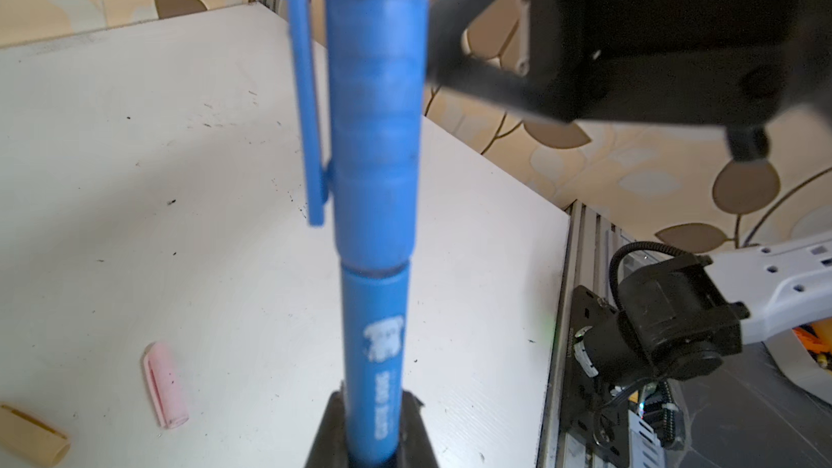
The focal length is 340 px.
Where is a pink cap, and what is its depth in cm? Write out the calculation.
Position in the image: (160, 369)
Edge pixels: (152, 343), (176, 427)
Apparent size = sqrt((176 - 152)^2 + (427 - 343)^2) = 87 px
True size ≈ 5.9 cm
Depth = focal length * true size / apparent size = 340 * 5.9 / 87 = 23.1 cm
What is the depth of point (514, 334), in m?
0.392
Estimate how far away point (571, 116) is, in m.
0.123
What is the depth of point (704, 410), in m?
0.414
